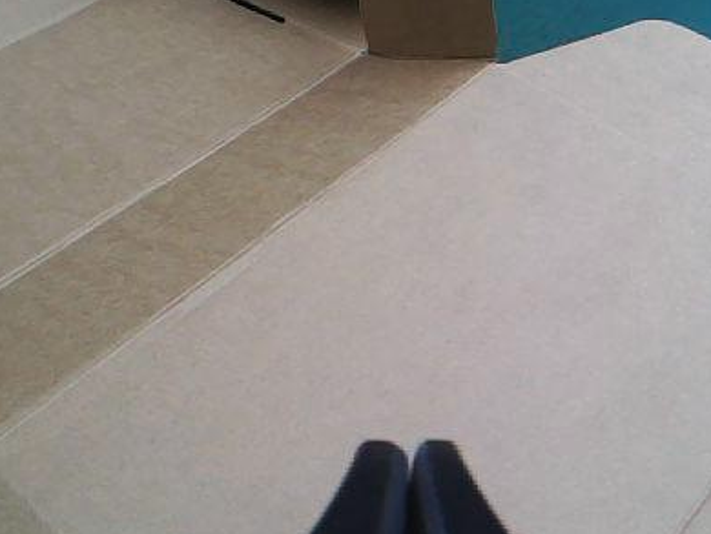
Give me the direct distance from the point at x=247, y=303 to the point at x=263, y=172. Report lengths in cm. Round it. Return JSON.
Answer:
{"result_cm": 8}
For this image, determine the depth of the point at x=48, y=318. Report lengths in cm. Round it. Return JSON.
Answer:
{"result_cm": 37}
The point at x=651, y=68 closer than 20cm to the lens? Return JSON.
Answer:
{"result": false}
The point at x=318, y=177 or the point at x=500, y=345: which one is nearer the camera? Return JSON.
Answer:
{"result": "point at x=500, y=345"}
